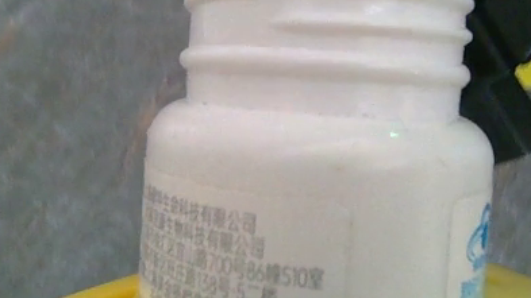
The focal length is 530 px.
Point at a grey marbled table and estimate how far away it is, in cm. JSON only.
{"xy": [35, 10], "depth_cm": 30.7}
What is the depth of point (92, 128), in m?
0.27
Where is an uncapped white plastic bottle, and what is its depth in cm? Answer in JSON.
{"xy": [324, 173], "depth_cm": 5.3}
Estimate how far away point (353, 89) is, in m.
0.06
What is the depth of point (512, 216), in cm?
25.7
